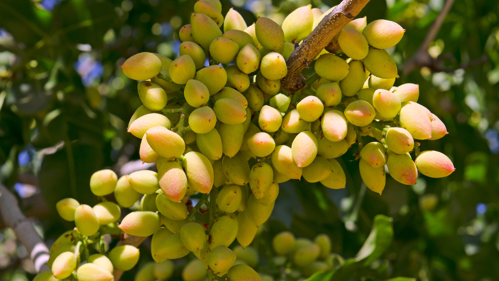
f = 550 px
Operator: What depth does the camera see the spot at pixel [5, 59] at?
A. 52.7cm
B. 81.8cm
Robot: A. 52.7cm
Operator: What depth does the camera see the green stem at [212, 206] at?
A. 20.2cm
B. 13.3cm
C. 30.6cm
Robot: C. 30.6cm
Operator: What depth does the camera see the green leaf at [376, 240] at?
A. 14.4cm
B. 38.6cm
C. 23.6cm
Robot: B. 38.6cm
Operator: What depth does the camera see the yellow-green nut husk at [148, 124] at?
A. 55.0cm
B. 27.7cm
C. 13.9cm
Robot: B. 27.7cm
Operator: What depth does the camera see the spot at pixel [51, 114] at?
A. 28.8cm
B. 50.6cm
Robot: B. 50.6cm
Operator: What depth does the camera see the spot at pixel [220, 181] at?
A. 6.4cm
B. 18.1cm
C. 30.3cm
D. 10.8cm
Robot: C. 30.3cm
